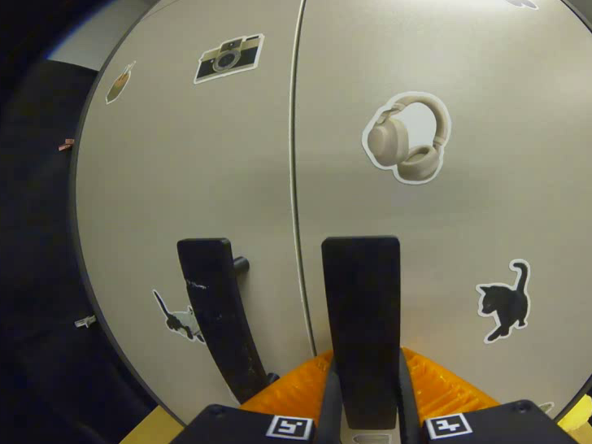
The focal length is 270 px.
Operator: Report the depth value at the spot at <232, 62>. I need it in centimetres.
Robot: Close to 13.6 cm.
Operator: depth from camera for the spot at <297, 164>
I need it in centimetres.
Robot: I'd estimate 13.1 cm.
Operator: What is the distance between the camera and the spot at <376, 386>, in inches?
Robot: It's roughly 3.7 in from the lens.
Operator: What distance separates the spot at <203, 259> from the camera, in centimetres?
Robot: Depth: 11.1 cm.
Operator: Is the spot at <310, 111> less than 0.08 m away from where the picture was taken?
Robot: No
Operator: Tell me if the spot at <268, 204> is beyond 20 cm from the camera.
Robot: No
